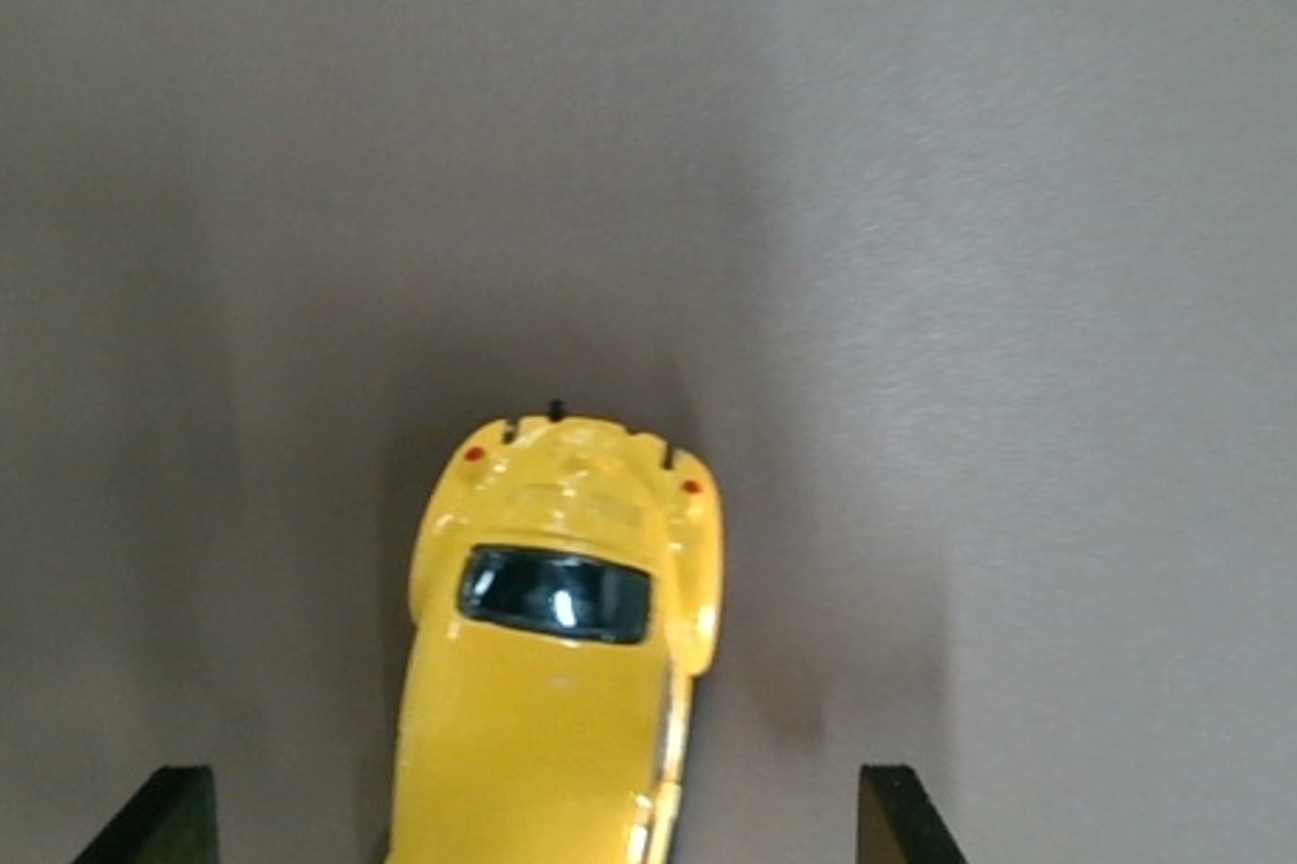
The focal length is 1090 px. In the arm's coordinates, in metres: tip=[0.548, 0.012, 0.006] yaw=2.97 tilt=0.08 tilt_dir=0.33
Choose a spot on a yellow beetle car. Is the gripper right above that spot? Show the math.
Yellow beetle car: pixel (564, 589)
Spot straight below the gripper: (539, 787)
Gap right in the image ≈ 0.006 m
Gap up in the image ≈ 0.035 m
Image right, in the arm's axes = (cos(yaw), sin(yaw)) = (cos(2.97), sin(2.97)) = (-0.985, 0.171)
Image up, in the arm's axes = (-sin(yaw), cos(yaw)) = (-0.171, -0.985)
Move = gap right × image right + gap up × image up = 0.006 × (-0.985, 0.171) + 0.035 × (-0.171, -0.985) = (-0.012, -0.033) m
Target = tip + move = (0.548, 0.012) + (-0.012, -0.033) = (0.536, -0.021) m
Distance to move = √((-0.012)² + (-0.033)²) = 0.035 m
Lined up (within 0.02 m)? 0.035 ≥ 0.02, so no
